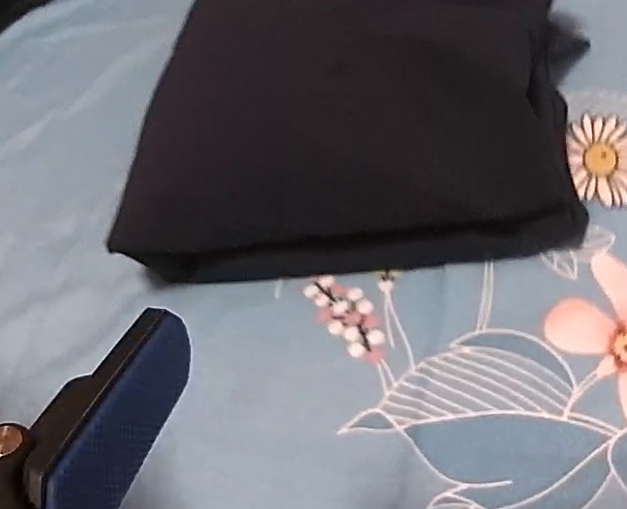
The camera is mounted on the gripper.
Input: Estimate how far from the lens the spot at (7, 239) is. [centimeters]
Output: 36.6 centimeters.
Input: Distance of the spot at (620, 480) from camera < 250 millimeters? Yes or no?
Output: Yes.
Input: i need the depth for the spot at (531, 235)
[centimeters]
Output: 24.8 centimeters.
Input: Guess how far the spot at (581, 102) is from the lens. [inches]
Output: 11.3 inches.
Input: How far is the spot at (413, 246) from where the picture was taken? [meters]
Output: 0.262 meters.
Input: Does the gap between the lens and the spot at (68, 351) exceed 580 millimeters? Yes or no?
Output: No.
